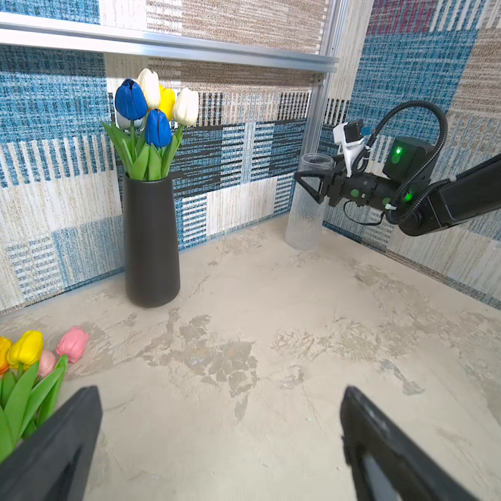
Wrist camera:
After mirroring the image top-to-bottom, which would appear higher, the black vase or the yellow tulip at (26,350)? the yellow tulip
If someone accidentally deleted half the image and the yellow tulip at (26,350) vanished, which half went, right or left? left
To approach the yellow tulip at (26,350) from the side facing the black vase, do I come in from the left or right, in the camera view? right
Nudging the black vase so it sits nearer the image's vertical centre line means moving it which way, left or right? right
